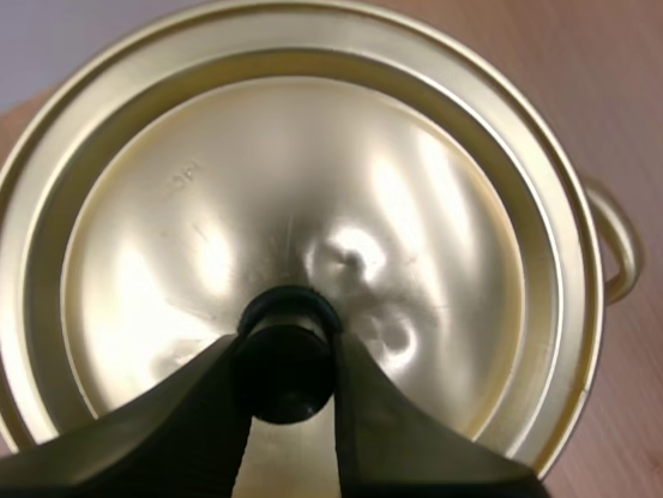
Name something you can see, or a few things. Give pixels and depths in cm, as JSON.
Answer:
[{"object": "lid", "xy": [299, 186], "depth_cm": 14.5}, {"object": "faint stamp", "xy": [191, 175], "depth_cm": 14.6}]

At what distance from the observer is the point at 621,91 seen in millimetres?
236

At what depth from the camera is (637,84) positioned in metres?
0.23

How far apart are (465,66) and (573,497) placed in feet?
0.75

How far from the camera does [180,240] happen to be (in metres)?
0.15

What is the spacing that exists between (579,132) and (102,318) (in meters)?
0.24

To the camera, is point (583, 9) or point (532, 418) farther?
point (583, 9)

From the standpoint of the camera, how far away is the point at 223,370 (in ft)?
0.35

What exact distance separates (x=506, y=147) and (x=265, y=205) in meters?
0.07

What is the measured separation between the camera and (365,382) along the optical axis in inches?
3.57

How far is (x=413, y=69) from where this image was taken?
135 millimetres

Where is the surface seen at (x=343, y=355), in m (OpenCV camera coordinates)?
(0.003, 0.025, 0.109)

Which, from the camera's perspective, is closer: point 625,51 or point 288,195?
point 288,195

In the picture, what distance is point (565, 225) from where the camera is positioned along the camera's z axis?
0.13 m

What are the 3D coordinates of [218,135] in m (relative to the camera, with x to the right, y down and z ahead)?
(-0.035, -0.035, 0.145)

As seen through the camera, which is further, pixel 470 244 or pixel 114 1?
pixel 114 1

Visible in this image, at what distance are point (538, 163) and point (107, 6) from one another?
0.25 m

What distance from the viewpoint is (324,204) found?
146 millimetres
